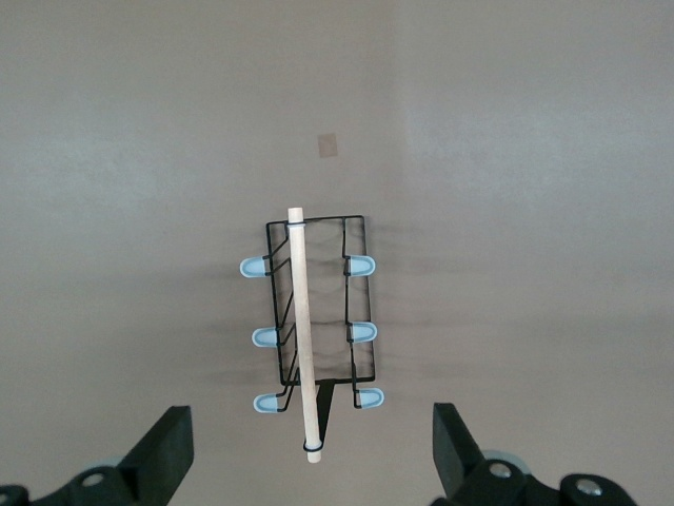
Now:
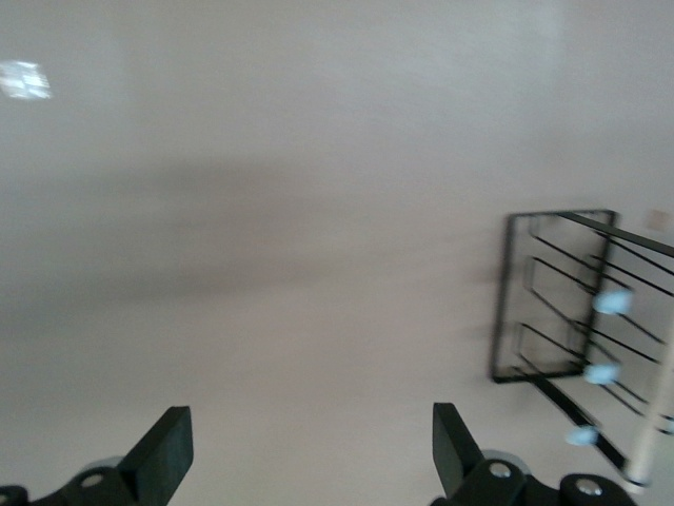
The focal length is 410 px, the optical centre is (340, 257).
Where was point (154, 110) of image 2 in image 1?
[405, 164]
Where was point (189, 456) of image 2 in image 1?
on the gripper
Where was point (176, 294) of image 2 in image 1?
[395, 310]
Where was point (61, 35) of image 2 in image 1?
[353, 113]
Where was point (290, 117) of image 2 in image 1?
[506, 173]
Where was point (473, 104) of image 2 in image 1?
[658, 167]
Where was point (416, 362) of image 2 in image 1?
[598, 396]
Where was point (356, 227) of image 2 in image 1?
[551, 264]
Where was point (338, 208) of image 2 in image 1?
[538, 247]
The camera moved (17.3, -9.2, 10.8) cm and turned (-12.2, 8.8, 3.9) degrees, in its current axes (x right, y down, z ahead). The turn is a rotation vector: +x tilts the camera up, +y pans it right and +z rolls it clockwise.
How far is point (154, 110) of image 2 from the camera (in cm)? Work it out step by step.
In image 1: (405, 164)
Lens distortion: small
Without the rotation = (405, 164) rotated by (12.2, -8.8, -3.9) degrees = (334, 65)
Shift in x = 334 - 154 = 180 px
Pixels from centre = 334 - 340 = -6 px
Depth = (focal length × move right - pixels from centre × move ahead) / shift = (410 × 17.3 - (-6) × 10.8) / 180 = (7093 - (-64.8)) / 180 = 7157.8 / 180 = 39.8 cm
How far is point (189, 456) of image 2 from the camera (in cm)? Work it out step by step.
In image 1: it moves with the camera, so can't triangulate
Depth ≈ 14.8 cm
